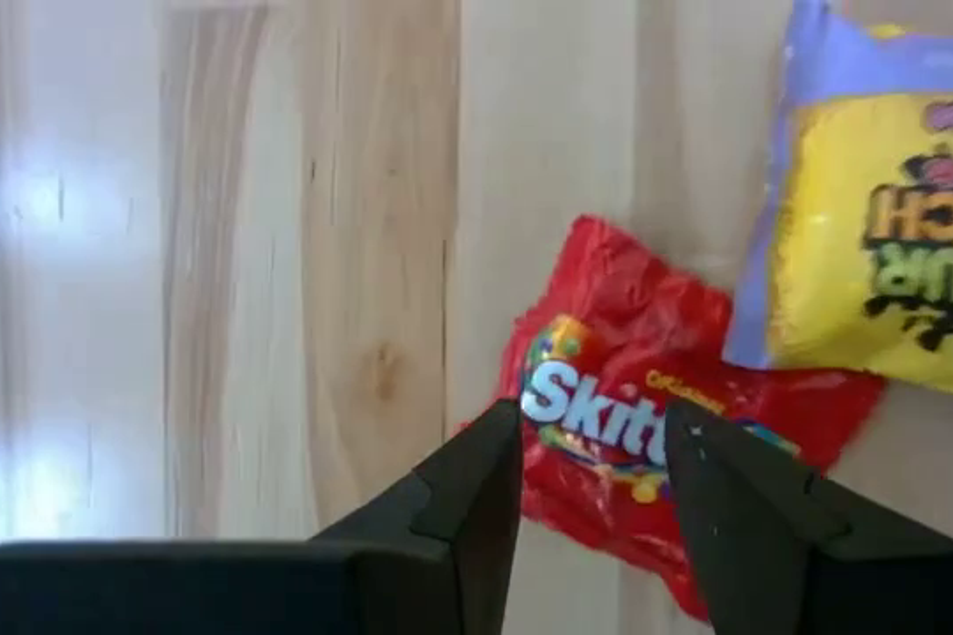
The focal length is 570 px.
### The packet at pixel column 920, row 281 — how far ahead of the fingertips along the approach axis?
Approx. 0.6cm.

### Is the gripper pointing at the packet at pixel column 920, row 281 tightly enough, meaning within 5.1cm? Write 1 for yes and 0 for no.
0

